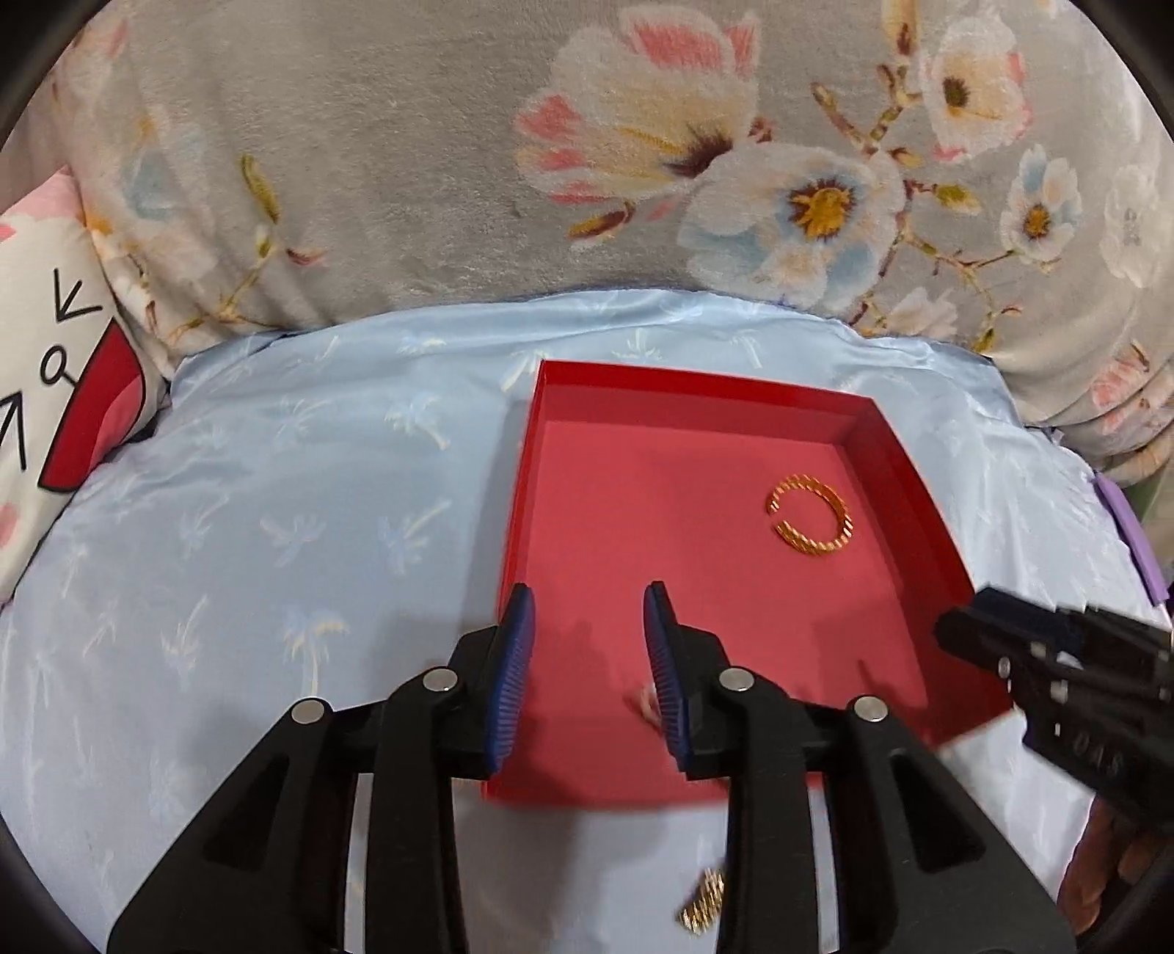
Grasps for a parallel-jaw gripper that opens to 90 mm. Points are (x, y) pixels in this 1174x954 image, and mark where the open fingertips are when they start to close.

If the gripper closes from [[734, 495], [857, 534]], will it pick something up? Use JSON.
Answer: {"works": false, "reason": "slips"}

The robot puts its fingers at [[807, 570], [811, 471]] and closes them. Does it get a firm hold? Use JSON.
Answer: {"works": true}

